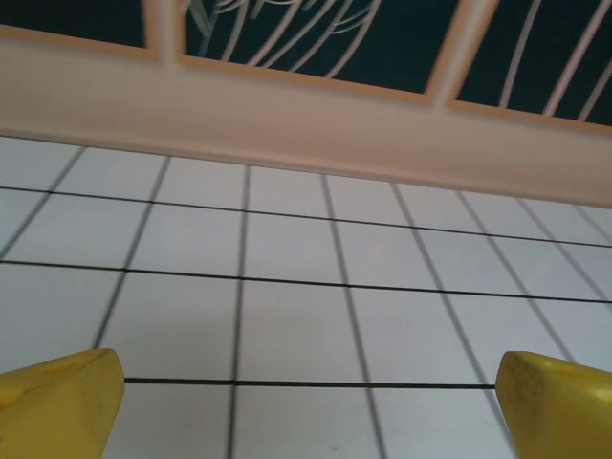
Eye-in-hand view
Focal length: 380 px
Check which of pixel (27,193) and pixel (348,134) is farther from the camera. pixel (348,134)
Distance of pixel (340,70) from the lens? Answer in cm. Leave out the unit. 47.0
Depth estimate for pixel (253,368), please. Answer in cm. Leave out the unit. 27.8
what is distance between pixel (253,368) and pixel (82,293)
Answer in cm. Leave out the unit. 15.2
